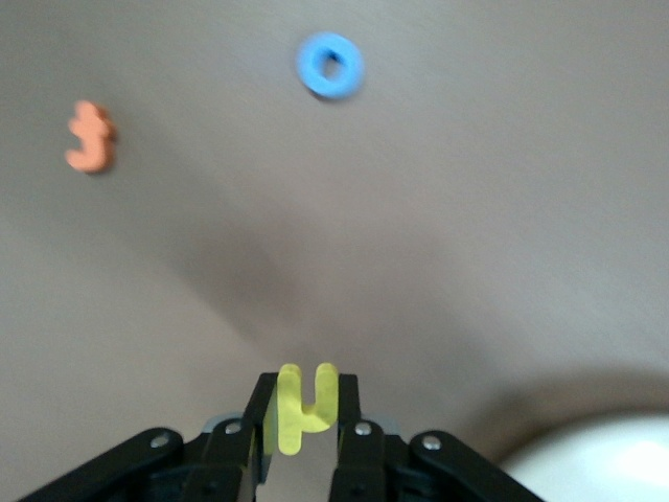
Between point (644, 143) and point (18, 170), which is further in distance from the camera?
point (18, 170)

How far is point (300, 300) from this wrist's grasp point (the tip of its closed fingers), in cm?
5.5

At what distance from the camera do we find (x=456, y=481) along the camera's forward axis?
0.10m

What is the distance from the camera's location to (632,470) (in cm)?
20.7

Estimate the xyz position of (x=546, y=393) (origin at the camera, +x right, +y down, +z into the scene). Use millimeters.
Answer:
(108, 73, 207)

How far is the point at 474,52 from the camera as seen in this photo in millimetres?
174

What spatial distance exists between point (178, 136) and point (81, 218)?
67 millimetres

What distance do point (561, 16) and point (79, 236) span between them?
0.811 ft

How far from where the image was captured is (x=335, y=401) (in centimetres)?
14.6

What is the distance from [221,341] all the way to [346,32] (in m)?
0.16

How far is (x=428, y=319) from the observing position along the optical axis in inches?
8.01

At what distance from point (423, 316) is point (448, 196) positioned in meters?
0.06

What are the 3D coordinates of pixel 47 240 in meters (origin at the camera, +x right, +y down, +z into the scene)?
(-0.150, -0.007, 0.207)

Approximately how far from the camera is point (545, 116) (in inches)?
7.03

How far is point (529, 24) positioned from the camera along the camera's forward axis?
0.17 meters

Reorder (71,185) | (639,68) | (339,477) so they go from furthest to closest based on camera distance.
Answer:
1. (71,185)
2. (639,68)
3. (339,477)

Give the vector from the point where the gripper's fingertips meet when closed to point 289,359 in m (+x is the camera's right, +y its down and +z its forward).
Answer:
(-0.015, -0.004, 0.049)

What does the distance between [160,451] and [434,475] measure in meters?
0.07

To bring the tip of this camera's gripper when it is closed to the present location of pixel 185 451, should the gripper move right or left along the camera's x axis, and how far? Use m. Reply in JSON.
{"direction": "left", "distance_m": 0.032}

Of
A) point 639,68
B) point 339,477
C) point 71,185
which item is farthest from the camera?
point 71,185

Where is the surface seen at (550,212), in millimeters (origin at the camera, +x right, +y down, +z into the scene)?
(100, -19, 188)

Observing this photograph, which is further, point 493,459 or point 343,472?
point 493,459

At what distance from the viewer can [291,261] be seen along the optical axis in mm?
201

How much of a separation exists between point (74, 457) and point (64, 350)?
0.07 metres

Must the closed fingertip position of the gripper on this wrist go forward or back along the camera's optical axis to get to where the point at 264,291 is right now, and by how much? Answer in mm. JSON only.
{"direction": "forward", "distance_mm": 42}

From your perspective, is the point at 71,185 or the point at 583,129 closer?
the point at 583,129

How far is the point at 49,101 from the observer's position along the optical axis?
19.1 centimetres
